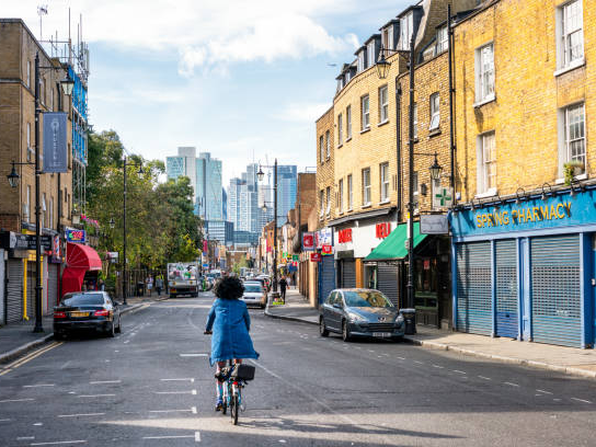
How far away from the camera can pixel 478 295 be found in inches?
911

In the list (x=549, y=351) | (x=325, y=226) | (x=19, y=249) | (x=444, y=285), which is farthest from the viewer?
(x=325, y=226)

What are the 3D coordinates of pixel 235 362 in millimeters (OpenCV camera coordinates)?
(-832, 1830, 9635)

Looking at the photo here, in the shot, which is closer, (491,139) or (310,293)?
(491,139)

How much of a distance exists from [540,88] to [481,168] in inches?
156

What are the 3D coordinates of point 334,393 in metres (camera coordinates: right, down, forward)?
(0.57, 2.66, 11.42)

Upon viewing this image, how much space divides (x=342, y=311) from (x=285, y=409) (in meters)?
12.1

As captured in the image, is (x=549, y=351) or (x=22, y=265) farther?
(x=22, y=265)

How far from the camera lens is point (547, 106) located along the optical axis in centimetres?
1935

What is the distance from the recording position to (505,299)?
21562mm

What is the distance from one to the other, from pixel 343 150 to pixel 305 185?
3446cm

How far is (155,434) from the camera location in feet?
27.7

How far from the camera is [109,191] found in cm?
6063

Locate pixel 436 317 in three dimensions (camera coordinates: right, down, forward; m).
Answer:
(4.93, 3.33, 26.02)

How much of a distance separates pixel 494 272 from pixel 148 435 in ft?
51.8

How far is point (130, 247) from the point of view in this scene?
6180 cm

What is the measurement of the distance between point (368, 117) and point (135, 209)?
1236 inches

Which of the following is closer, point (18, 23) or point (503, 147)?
point (503, 147)

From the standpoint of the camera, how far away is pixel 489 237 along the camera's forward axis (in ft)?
73.1

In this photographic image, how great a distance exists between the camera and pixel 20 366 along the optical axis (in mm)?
16235

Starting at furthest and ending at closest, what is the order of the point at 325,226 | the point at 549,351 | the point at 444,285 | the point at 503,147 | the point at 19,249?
the point at 325,226 → the point at 19,249 → the point at 444,285 → the point at 503,147 → the point at 549,351

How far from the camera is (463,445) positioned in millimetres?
7760

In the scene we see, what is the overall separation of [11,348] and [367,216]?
1749cm
